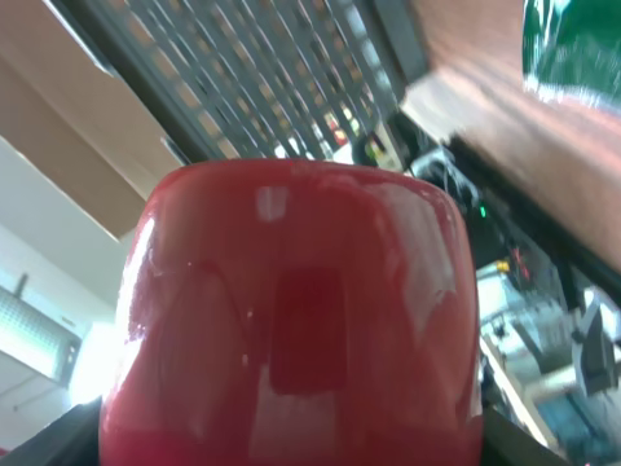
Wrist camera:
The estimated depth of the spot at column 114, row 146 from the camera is 85.1 centimetres.
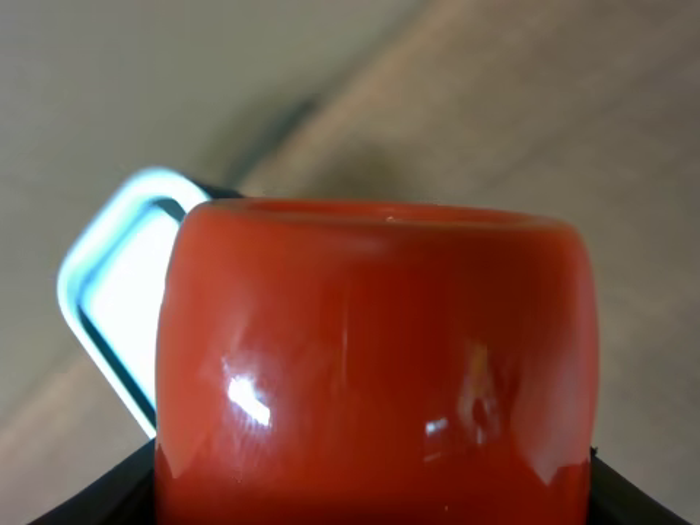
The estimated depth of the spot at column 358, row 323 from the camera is 6.1 centimetres.
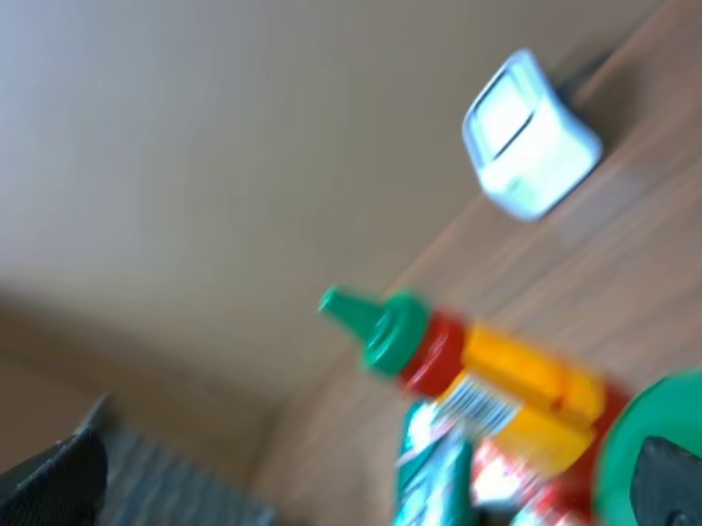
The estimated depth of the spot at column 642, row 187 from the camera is 38.2 centimetres.
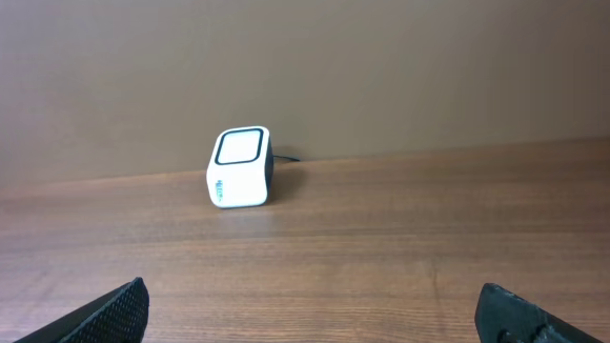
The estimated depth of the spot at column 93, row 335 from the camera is 7.2 centimetres.
